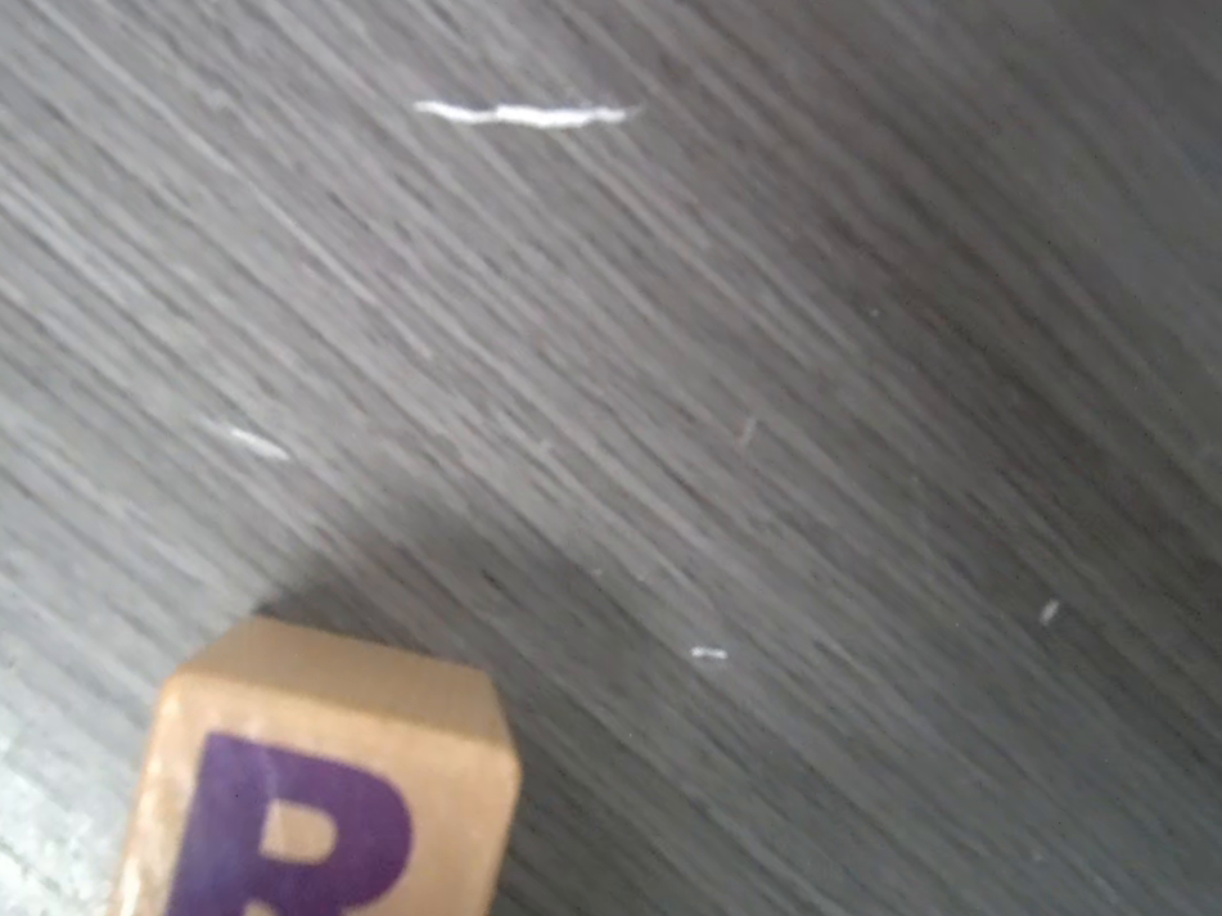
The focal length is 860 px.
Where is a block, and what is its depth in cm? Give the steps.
Pixel: (323, 817)
Endpoints: (130, 823), (488, 908)
Apparent size = sqrt((488 - 130)**2 + (908 - 823)**2) = 368 px
True size ~ 2.8 cm
Distance from the camera = focal length * true size / apparent size = 860 * 2.8 / 368 = 6.5 cm
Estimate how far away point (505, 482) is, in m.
0.097
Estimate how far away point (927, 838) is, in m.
0.102
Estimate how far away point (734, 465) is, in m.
0.099
